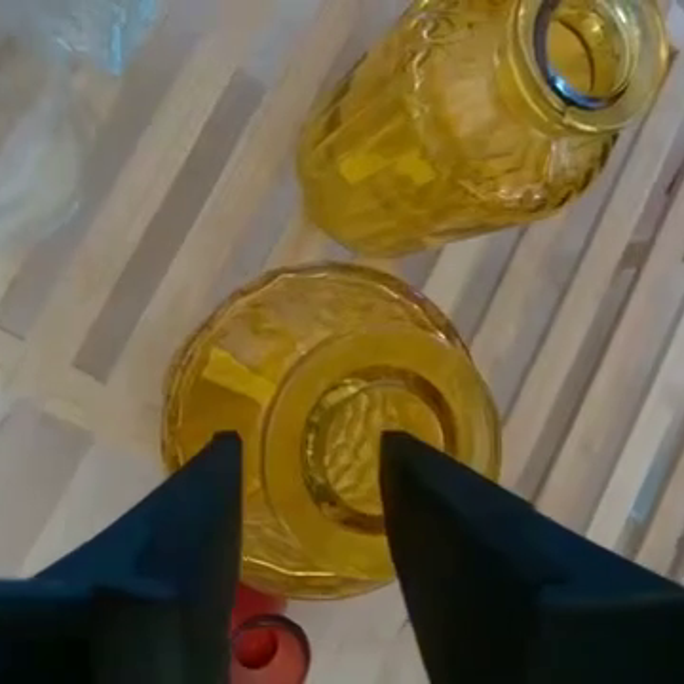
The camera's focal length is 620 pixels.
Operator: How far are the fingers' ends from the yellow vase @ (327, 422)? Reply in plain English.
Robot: The straight-line distance between the gripper tips and the yellow vase @ (327, 422) is 7 mm.
